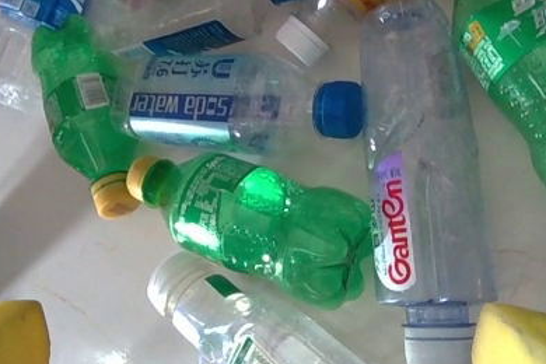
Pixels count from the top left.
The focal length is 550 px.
Relative to the small green bottle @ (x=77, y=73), the green label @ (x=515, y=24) is on the right in the image.
the green label is the destination; in depth from the camera, the small green bottle goes closer
